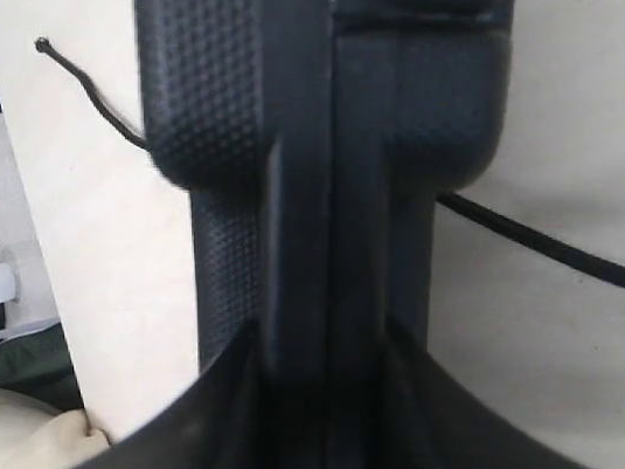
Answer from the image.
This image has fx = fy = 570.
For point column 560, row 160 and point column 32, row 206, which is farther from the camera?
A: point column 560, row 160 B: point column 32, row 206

B

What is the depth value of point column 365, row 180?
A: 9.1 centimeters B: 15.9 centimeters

A

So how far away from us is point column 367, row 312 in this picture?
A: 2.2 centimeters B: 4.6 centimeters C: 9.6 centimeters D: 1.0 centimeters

C

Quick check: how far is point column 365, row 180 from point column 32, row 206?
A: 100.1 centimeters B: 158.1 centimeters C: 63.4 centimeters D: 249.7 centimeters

C

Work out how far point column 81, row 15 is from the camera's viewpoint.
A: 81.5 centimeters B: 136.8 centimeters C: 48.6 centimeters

C

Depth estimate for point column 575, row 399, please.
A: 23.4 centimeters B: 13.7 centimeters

A

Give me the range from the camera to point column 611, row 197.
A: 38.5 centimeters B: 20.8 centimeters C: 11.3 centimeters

B

